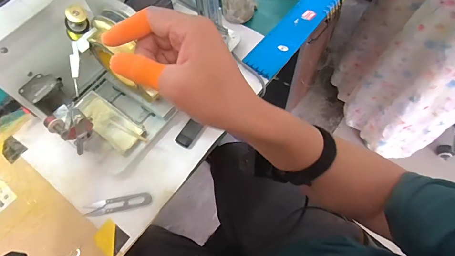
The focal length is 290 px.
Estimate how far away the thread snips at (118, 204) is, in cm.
44.0
